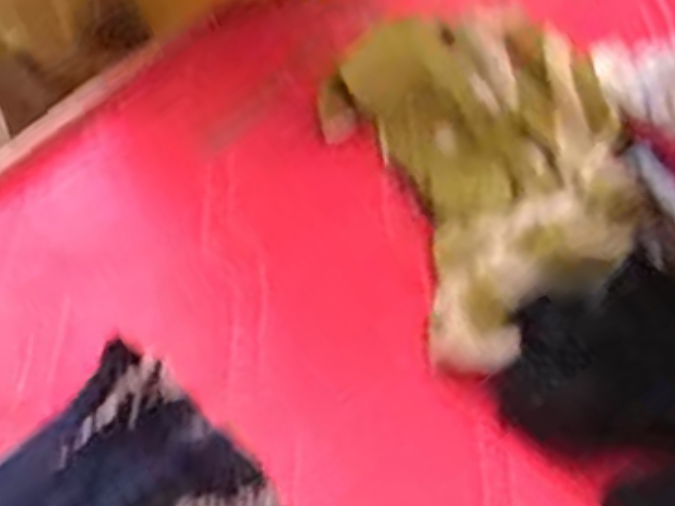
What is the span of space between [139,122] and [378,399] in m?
0.269

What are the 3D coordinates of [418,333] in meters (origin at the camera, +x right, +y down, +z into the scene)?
(0.045, 0.044, 0.650)

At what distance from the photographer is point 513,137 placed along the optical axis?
0.732 m

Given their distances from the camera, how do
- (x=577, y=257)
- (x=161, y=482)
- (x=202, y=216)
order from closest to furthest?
1. (x=161, y=482)
2. (x=577, y=257)
3. (x=202, y=216)

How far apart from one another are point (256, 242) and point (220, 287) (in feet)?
0.113

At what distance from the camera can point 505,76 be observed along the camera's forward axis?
0.748 m

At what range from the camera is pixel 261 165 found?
73.5 centimetres

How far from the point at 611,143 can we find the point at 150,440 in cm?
31.8

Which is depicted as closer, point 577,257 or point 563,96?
point 577,257

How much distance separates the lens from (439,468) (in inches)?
23.35

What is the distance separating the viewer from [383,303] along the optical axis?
662mm

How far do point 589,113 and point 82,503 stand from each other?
384 millimetres

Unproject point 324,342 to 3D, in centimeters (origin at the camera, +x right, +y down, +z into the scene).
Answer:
(-0.7, 4.9, 65.0)

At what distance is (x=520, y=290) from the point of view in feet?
2.094

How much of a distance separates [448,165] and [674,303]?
0.184 meters

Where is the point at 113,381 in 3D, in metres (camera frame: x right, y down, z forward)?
(-0.111, 0.064, 0.596)

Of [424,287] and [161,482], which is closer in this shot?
[161,482]

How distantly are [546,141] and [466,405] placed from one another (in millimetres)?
189

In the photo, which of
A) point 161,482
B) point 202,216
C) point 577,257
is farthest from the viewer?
point 202,216

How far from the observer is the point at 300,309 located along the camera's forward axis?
2.184ft

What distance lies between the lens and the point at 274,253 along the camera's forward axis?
2.273 feet

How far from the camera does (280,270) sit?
2.244 feet

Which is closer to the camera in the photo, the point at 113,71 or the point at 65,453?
the point at 65,453
